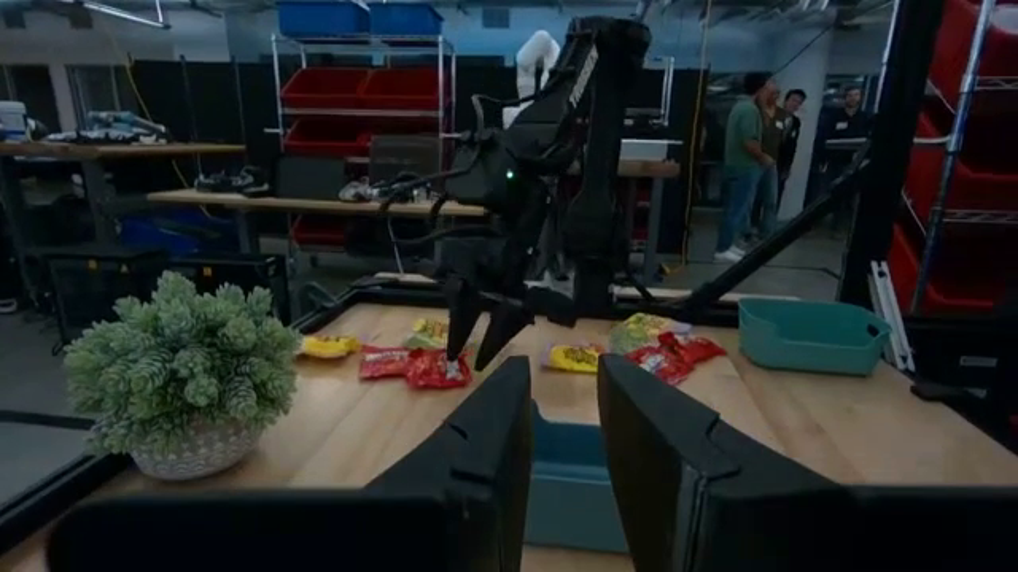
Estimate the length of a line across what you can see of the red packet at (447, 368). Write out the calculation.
Real size: about 6.8 cm
Edges: (407, 368), (470, 368)
Apparent size = 470 - 407 = 63 px
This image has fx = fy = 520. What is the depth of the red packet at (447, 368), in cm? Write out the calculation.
Depth = focal length * real size / apparent size = 520 * 6.8 / 63 = 56.1 cm
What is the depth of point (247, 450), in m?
0.39
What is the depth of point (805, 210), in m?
0.69
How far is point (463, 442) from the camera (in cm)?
6.8
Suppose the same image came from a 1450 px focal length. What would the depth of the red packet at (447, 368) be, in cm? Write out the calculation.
Depth = focal length * real size / apparent size = 1450 * 6.8 / 63 = 156.5 cm
